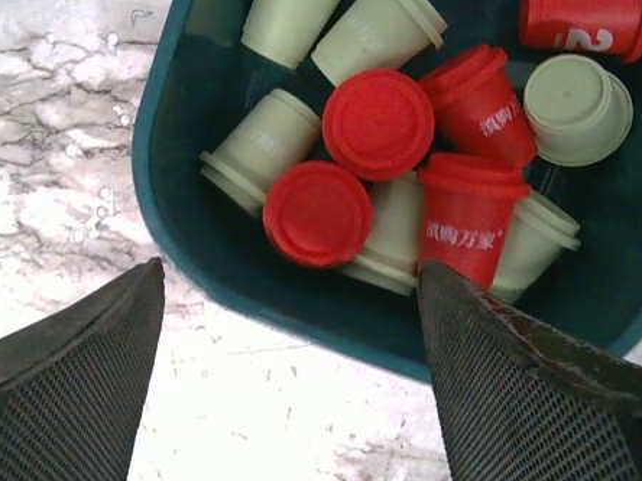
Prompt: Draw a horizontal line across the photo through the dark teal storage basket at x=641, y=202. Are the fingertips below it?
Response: yes

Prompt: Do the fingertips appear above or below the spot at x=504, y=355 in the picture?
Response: above

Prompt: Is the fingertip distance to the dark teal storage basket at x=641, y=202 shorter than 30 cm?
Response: yes

